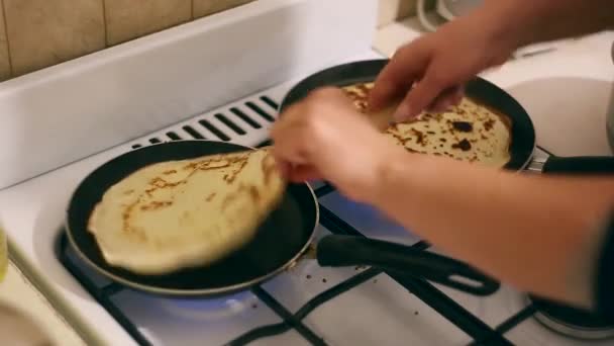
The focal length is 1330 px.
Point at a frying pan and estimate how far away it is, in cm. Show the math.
Location: (266, 241)
Opposite edges: (69, 207), (496, 283)
Size in pixels = √((496 - 69)² + (283 - 207)²) = 434 px
Actual size ≈ 42.2 cm
Distance from the camera = focal length × actual size / size in pixels = 1330 × 42.2 / 434 = 129.3 cm
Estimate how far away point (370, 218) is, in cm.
142.4
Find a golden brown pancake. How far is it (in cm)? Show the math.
Location: (185, 211)
Opposite edges: (98, 240), (282, 179)
Size in pixels = √((282 - 98)² + (240 - 179)²) = 194 px
Actual size ≈ 19.5 cm
Distance from the camera = focal length × actual size / size in pixels = 1330 × 19.5 / 194 = 133.7 cm
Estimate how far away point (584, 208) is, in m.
0.991
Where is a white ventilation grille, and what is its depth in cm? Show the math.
Location: (224, 123)
Opposite edges: (130, 145), (277, 111)
Size in pixels = √((277 - 130)² + (145 - 111)²) = 151 px
Actual size ≈ 17.1 cm
Distance from the camera = focal length × actual size / size in pixels = 1330 × 17.1 / 151 = 150.6 cm
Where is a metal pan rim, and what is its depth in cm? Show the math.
Location: (190, 291)
Opposite edges: (73, 249), (309, 245)
Size in pixels = √((309 - 73)² + (249 - 245)²) = 236 px
Actual size ≈ 21.8 cm
Distance from the camera = focal length × actual size / size in pixels = 1330 × 21.8 / 236 = 122.9 cm
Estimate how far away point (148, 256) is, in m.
1.273
